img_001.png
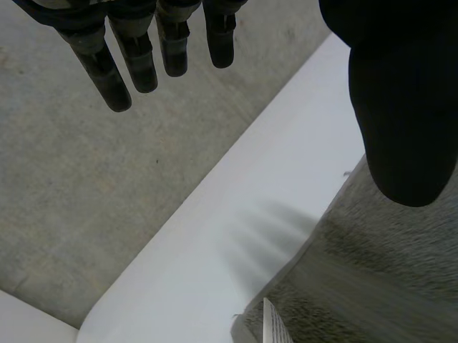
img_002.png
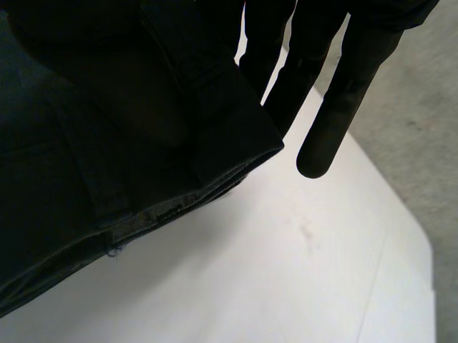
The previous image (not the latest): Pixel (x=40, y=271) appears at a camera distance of 0.53 m.
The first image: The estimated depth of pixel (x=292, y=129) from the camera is 0.45 m.
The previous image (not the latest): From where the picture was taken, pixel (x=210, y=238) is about 0.40 m away.
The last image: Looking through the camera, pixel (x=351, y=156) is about 0.56 m away.
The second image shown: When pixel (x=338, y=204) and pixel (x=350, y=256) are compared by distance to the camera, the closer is pixel (x=350, y=256).
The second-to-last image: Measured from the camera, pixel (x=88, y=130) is 0.53 m away.
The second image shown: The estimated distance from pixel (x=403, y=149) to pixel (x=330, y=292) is 0.42 m.
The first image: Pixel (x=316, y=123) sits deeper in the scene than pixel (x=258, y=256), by 0.11 m.
